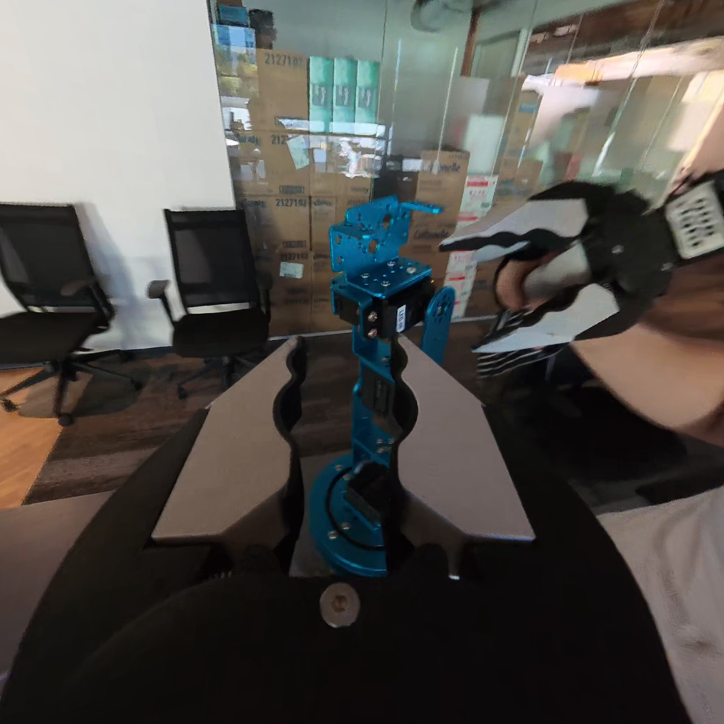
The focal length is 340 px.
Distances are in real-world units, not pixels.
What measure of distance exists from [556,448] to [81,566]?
1536mm

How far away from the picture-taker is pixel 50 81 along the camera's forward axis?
1518mm

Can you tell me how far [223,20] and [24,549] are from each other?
4.228m

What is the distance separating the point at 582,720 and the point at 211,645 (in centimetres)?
4.7

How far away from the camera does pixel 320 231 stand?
2.346 meters

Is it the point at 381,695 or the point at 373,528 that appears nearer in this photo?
the point at 381,695

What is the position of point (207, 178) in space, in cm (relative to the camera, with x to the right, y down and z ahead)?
(-87.2, -102.9, 189.3)

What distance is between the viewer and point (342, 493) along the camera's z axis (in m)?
0.320

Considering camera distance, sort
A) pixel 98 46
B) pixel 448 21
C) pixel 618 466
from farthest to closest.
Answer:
pixel 448 21, pixel 98 46, pixel 618 466

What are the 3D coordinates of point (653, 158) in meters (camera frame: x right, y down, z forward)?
(2.291, -1.610, 2.803)

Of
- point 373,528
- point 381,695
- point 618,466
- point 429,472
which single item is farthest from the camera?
point 618,466

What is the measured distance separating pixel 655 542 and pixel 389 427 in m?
0.307

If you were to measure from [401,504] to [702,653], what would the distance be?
1.308ft

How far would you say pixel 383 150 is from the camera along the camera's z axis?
2.200 m

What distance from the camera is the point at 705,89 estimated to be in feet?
8.560

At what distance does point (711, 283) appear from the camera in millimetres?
4765

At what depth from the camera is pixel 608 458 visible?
1249mm

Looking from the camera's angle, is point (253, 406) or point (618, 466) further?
point (618, 466)

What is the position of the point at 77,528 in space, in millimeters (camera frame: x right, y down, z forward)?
(-305, 178, 347)

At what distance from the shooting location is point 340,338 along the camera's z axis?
9.072ft

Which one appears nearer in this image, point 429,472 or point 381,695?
point 381,695

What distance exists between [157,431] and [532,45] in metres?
5.040

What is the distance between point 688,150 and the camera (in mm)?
2828
